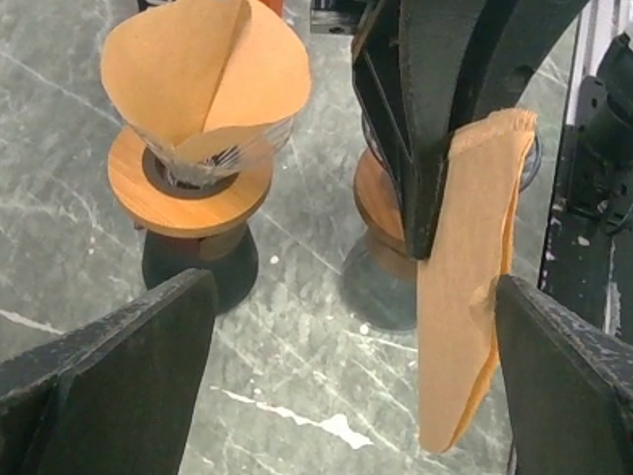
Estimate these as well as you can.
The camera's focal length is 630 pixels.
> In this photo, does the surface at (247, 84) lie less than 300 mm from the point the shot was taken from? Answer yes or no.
No.
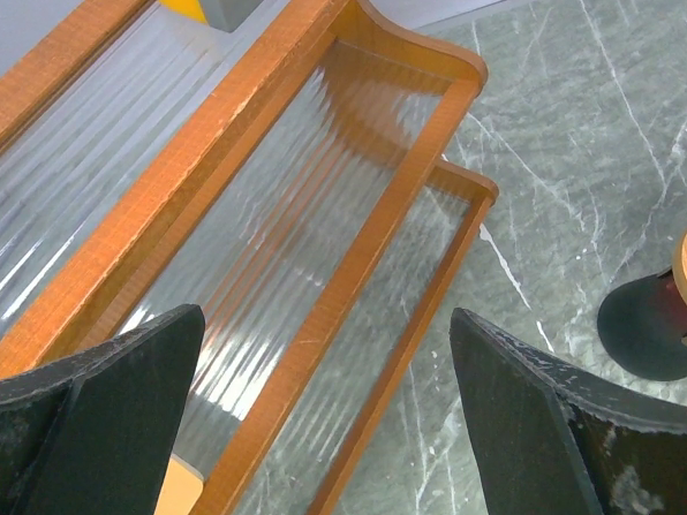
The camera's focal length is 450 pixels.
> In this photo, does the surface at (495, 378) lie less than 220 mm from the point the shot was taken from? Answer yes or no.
Yes.
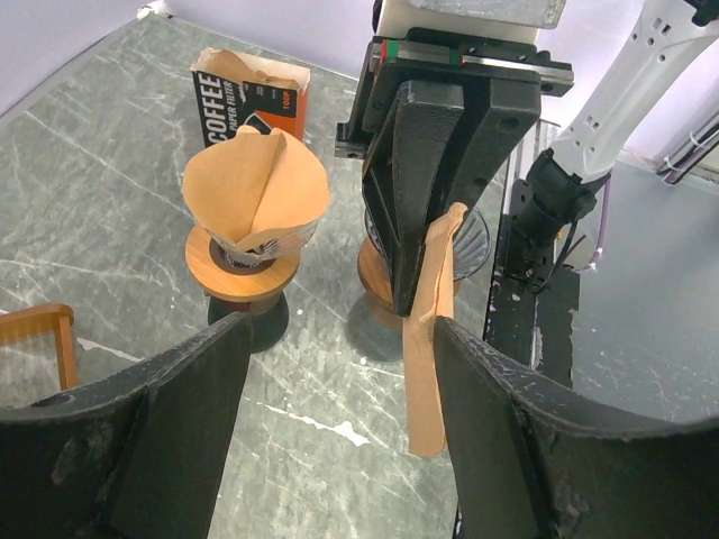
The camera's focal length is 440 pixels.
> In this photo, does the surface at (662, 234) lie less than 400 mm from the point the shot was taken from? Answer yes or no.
No.
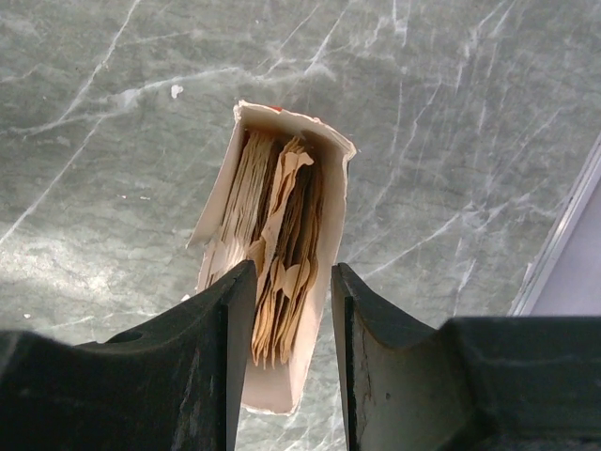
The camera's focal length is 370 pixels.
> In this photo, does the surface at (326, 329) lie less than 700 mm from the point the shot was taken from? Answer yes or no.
Yes.
